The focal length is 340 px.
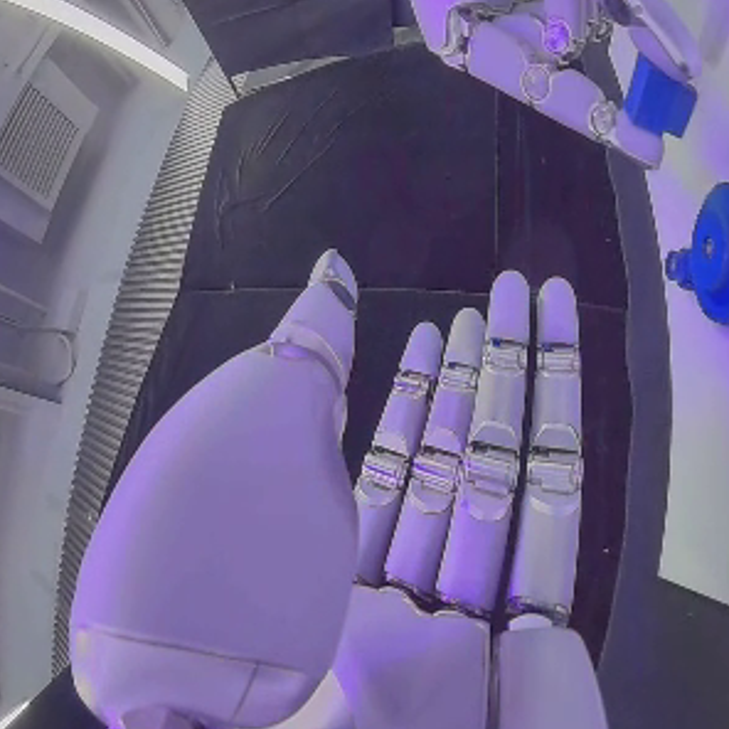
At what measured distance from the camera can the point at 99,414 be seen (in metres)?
1.086

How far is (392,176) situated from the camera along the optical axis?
88.7 cm

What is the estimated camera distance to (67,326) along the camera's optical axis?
1.271m

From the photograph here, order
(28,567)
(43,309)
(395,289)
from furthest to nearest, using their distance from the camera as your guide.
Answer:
(43,309), (28,567), (395,289)

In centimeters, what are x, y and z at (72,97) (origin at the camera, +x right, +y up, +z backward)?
(-176.4, 142.1, -133.9)

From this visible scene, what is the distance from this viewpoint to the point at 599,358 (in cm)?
59.4

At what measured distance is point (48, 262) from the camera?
134.4cm

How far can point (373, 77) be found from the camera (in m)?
1.041

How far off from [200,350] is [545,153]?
41.83 inches

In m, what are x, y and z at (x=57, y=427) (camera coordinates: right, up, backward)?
(-1.456, -0.224, -1.147)

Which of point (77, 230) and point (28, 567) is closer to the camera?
point (28, 567)

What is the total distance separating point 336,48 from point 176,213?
2.862 ft

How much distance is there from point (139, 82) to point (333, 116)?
2.009 meters

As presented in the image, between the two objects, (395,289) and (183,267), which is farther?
(183,267)

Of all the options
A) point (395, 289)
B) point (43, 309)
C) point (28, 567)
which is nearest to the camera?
point (395, 289)

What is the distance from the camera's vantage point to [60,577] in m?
0.924

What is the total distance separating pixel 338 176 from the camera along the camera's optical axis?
951 mm

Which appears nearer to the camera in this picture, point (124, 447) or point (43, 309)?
point (124, 447)

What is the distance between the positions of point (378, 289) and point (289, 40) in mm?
984

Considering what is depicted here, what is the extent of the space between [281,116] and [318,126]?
0.199m

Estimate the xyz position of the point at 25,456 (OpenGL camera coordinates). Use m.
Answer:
(-1.653, -0.347, -1.065)

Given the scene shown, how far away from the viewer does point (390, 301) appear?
79.5 cm

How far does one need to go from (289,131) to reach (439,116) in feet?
1.749
